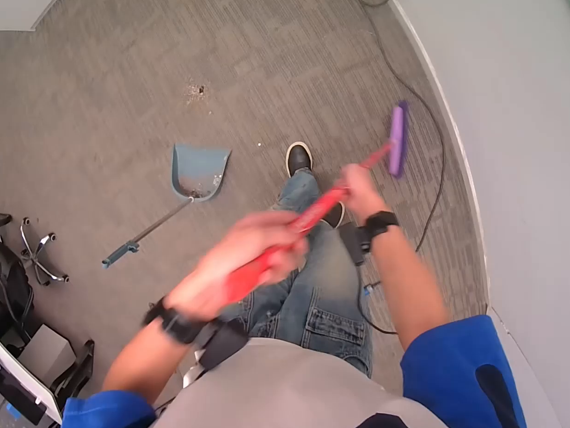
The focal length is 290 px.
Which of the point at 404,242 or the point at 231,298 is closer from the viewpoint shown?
the point at 231,298

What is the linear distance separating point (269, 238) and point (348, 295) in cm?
33.6

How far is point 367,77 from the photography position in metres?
1.03

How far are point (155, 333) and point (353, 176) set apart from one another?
38.8cm

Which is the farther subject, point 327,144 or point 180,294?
point 327,144

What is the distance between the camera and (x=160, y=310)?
0.25 metres

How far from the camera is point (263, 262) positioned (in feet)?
0.88

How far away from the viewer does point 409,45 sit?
950 millimetres

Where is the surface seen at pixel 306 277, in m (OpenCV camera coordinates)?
(0.048, 0.142, 0.633)

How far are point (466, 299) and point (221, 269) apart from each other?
153.2 cm

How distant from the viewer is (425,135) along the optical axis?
1079 mm

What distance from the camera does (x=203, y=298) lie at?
0.818 ft

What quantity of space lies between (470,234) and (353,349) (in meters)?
1.08

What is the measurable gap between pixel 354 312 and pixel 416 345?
223 millimetres

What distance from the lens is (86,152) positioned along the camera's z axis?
49.89 inches

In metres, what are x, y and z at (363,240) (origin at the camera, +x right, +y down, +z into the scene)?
(0.124, 0.041, 0.439)

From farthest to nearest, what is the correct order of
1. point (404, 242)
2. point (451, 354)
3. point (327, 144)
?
point (327, 144) > point (404, 242) > point (451, 354)

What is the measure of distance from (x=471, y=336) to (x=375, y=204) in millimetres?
253

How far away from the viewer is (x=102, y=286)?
5.330 feet

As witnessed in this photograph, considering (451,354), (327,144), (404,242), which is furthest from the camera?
(327,144)

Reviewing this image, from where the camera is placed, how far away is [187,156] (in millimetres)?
1215

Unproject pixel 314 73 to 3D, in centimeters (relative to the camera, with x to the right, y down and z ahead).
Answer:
(11.5, -56.9, 105.0)
